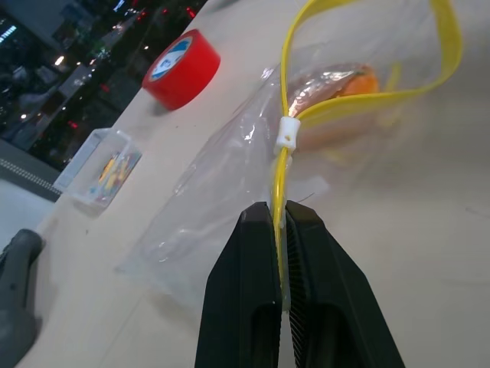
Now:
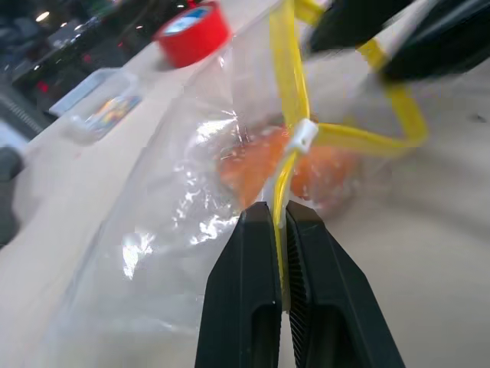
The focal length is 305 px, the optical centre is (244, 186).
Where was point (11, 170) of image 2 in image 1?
[31, 253]
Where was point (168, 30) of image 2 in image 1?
[155, 71]
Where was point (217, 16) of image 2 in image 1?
[202, 44]
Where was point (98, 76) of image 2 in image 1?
[95, 136]
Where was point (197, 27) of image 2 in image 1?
[184, 61]
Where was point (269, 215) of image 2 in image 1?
on the gripper
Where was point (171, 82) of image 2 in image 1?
[168, 128]
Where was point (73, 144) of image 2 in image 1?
[84, 214]
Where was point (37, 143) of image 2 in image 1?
[55, 214]
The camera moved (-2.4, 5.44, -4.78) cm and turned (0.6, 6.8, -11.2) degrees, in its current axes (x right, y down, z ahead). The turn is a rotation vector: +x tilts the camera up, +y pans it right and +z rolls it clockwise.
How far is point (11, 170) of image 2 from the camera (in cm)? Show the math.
Same point in image 1: (31, 253)
Lens distortion: small
Without the rotation = (31, 253) rotated by (-0.6, -6.8, 11.2) degrees = (-39, 212)
Shift in x = -39 - 11 = -50 px
Pixels from centre = -39 - 244 = -283 px
Depth = (focal length * move right - pixels from centre * move ahead) / shift = (305 * (-2.4) - (-283) * (-4.78)) / (-50) = (-732 - 1352.74) / (-50) = -2084.74 / (-50) = 41.7 cm
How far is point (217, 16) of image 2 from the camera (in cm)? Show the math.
Same point in image 1: (202, 44)
Lens distortion: small
Without the rotation = (202, 44) rotated by (-0.6, -6.8, 11.2) degrees = (194, 36)
Shift in x = 194 - 217 = -23 px
Pixels from centre = 194 - 244 = -50 px
Depth = (focal length * move right - pixels from centre * move ahead) / shift = (305 * (-2.4) - (-50) * (-4.78)) / (-23) = (-732 - 239) / (-23) = -971 / (-23) = 42.2 cm
